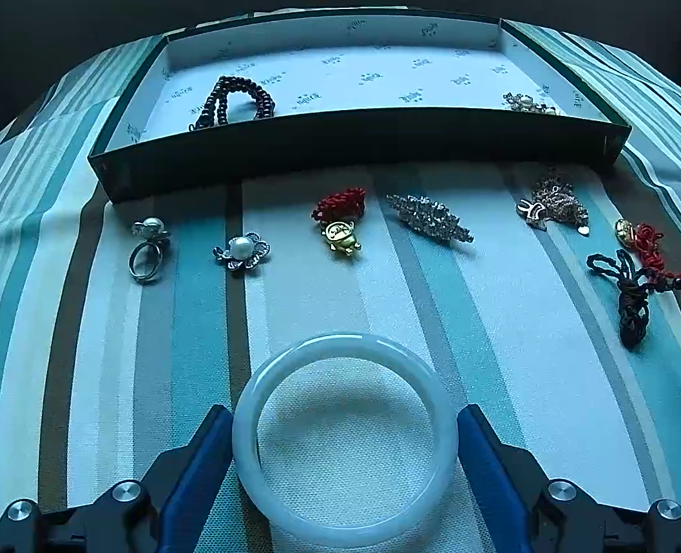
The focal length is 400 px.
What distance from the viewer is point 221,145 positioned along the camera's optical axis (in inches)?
7.37

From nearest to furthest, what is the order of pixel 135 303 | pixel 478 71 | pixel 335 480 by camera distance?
1. pixel 335 480
2. pixel 135 303
3. pixel 478 71

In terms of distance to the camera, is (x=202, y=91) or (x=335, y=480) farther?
(x=202, y=91)

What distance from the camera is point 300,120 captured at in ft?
0.602

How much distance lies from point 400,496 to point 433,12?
1.305ft

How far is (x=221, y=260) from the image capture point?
0.175m

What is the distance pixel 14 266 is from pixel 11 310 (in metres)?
0.035

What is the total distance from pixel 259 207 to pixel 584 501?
0.181 m

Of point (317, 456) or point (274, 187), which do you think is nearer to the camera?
point (317, 456)

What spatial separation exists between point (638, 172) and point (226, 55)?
364mm

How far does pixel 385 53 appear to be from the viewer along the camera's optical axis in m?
0.320

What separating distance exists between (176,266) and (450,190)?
0.143m

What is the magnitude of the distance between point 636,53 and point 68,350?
3.383 ft

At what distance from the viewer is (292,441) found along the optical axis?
0.127m

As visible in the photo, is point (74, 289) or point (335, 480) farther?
point (74, 289)

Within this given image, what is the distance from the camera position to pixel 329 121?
18.6 cm

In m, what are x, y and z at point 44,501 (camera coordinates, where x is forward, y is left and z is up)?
(0.106, 0.120, -0.086)

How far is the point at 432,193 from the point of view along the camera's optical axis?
0.658 feet

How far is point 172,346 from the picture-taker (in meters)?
0.149

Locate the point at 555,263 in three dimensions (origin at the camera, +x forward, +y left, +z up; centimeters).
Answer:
(17.4, -10.5, 0.8)

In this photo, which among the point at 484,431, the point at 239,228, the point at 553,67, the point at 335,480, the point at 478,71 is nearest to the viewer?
the point at 484,431

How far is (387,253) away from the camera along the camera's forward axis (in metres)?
0.176

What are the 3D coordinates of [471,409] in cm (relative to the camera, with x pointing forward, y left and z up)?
(10.8, -3.9, -3.9)
